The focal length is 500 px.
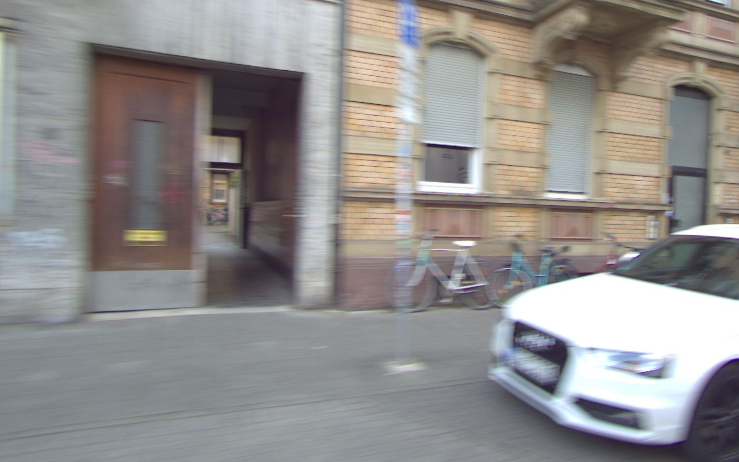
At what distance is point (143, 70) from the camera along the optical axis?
6.29 m

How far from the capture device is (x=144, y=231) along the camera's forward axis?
6408mm

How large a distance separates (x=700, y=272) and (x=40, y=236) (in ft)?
23.0

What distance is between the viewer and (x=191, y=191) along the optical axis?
21.6 feet

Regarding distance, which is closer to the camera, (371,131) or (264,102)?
(371,131)

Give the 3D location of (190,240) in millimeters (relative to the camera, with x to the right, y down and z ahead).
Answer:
(-2274, 115, 6592)

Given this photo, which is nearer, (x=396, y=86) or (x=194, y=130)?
(x=396, y=86)

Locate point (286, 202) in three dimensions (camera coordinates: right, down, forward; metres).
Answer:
(-1.30, -0.43, 8.07)

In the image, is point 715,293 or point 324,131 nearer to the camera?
point 715,293

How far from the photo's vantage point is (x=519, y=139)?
25.3ft

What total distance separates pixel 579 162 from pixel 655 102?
1.89 meters

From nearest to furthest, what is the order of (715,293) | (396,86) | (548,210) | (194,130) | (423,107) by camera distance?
(715,293)
(396,86)
(194,130)
(423,107)
(548,210)

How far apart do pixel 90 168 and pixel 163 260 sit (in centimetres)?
132

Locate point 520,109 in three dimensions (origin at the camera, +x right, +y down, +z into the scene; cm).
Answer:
(237, -183, 764)

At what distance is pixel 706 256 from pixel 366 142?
4.26 m

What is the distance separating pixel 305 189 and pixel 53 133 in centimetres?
280

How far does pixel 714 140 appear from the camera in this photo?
30.0ft

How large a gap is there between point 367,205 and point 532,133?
2.94 meters

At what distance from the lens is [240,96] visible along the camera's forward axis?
11.6m

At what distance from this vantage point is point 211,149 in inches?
689

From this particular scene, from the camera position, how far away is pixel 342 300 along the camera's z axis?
22.1ft

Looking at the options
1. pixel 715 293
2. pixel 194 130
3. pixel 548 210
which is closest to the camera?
pixel 715 293

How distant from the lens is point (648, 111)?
855 cm
